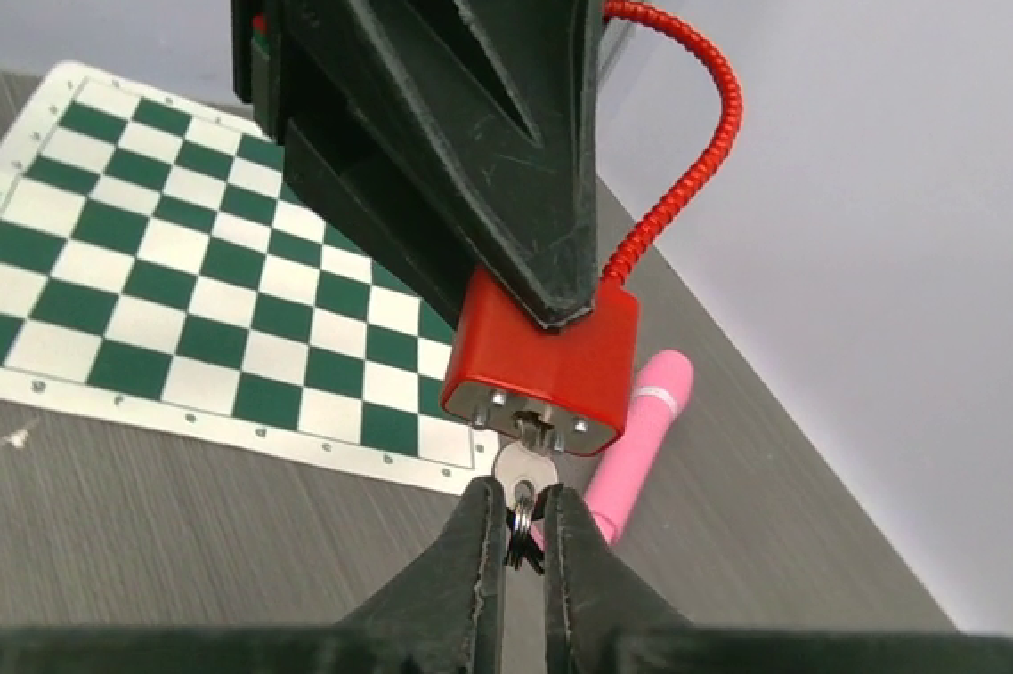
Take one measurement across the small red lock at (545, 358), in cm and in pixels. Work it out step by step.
Real size ≈ 3.3 cm
Edge pixels: (455, 341), (630, 374)
Size in the image = √((630 − 455)² + (374 − 341)²) = 178 px
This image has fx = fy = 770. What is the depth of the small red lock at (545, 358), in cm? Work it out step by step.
Depth = focal length × real size / size in the image = 770 × 3.3 / 178 = 14.3 cm
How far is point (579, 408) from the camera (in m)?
0.137
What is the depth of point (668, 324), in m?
0.734
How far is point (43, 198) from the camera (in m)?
0.468
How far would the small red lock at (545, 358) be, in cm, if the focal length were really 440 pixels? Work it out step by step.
Depth = focal length × real size / size in the image = 440 × 3.3 / 178 = 8.2 cm
